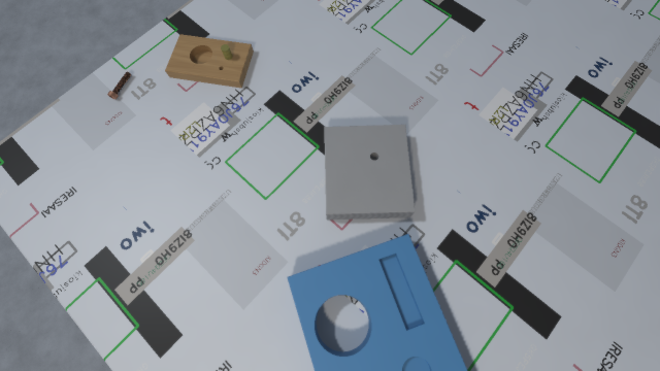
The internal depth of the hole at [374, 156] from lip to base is 0.009 m.
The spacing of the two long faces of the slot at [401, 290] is 0.013 m.
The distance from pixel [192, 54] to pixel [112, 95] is 0.080 m.
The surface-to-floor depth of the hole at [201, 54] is 0.008 m.
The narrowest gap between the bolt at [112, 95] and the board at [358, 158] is 0.193 m.
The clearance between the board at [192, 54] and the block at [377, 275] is 0.178 m.
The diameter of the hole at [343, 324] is 0.038 m.
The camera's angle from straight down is 19 deg.
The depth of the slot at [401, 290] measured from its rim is 0.005 m.
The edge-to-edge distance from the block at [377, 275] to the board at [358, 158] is 0.017 m.
